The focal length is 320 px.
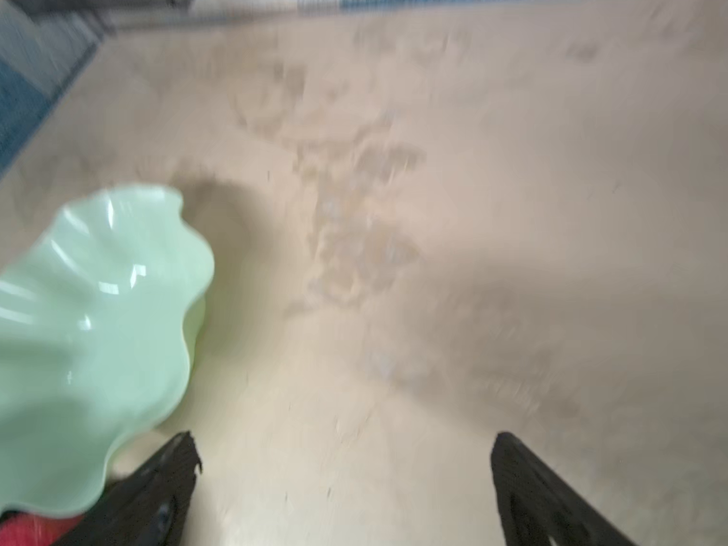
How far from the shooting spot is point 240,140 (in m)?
0.35

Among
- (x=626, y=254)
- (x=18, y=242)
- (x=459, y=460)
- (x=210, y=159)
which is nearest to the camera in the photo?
(x=459, y=460)

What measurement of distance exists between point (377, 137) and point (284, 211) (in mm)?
109

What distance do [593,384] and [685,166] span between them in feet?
0.51

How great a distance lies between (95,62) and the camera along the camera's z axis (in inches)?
20.64

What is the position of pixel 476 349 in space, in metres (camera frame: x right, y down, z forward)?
(0.072, 0.046, 0.216)

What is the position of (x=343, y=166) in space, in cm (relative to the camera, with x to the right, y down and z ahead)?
(-2.0, -9.3, 30.1)

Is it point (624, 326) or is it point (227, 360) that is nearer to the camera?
point (624, 326)

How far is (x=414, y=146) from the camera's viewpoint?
0.29 metres

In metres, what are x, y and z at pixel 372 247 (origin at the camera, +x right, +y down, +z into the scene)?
(0.006, -0.019, 0.262)

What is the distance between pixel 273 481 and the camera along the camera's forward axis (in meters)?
0.21

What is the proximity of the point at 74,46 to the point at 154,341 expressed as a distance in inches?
25.83

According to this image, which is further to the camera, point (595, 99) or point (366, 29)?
point (366, 29)

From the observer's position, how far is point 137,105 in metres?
0.44

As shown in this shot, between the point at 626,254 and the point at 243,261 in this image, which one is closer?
the point at 626,254

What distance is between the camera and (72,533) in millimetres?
58

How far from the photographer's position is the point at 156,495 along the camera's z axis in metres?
0.07

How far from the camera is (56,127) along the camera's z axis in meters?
0.47

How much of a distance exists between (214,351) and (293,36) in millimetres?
369

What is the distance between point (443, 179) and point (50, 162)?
1.803ft

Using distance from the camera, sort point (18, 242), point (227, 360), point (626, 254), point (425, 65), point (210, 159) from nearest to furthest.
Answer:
1. point (626, 254)
2. point (227, 360)
3. point (425, 65)
4. point (210, 159)
5. point (18, 242)

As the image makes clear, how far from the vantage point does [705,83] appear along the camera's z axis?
0.25m

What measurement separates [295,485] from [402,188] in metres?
0.22
